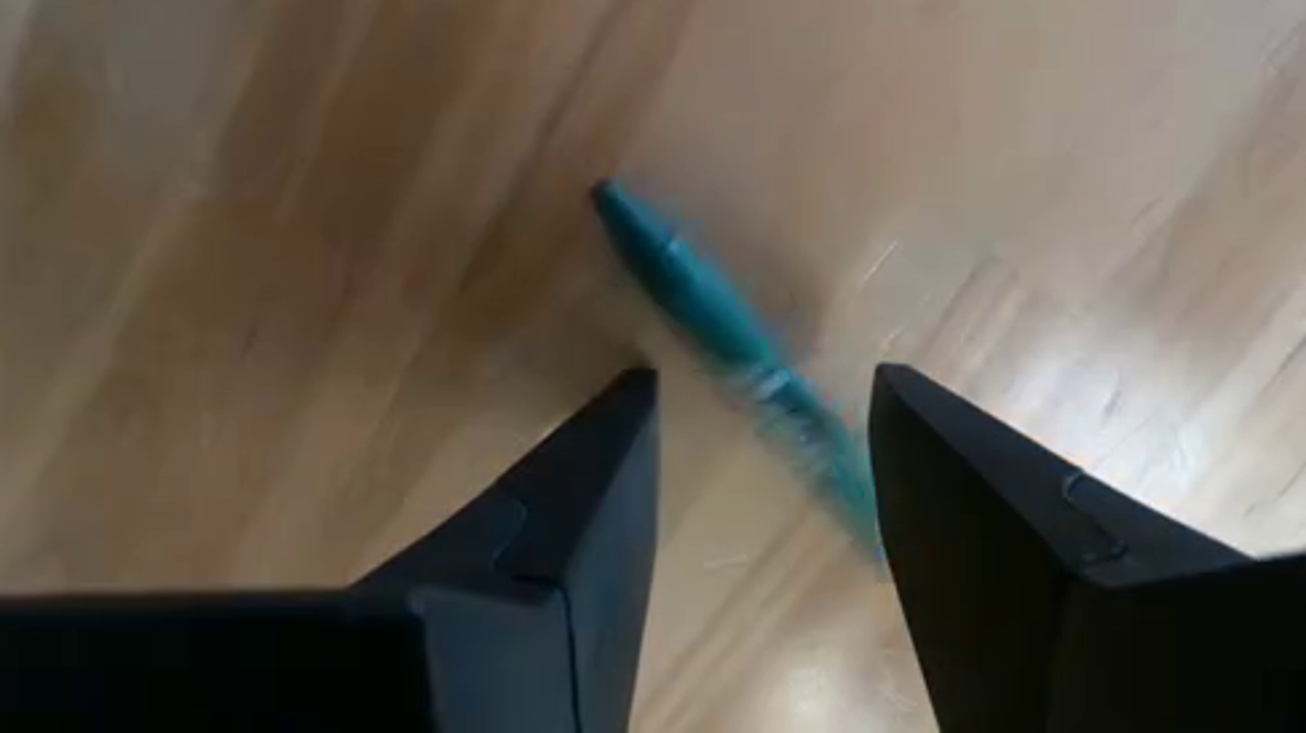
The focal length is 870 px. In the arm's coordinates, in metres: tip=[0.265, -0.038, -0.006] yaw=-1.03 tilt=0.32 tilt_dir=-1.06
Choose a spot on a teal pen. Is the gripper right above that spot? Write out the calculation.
Teal pen: pixel (702, 306)
Where the gripper would land: (740, 382)
Offset right in the image ≈ -0.005 m
Offset up in the image ≈ 0.013 m
Image right, in the arm's axes = (cos(yaw), sin(yaw)) = (cos(-1.03), sin(-1.03)) = (0.515, -0.857)
Image up, in the arm's axes = (-sin(yaw), cos(yaw)) = (0.857, 0.515)
Move = offset right * image right + offset up * image up = -0.005 * (0.515, -0.857) + 0.013 * (0.857, 0.515) = (0.009, 0.011) m
Goal = tip + move = (0.265, -0.038) + (0.009, 0.011) = (0.274, -0.027) m
Length of the move = sqrt(0.009^2 + 0.011^2) = 0.014 m
Lined up (within 0.02 m)? 0.014 < 0.02, so yes
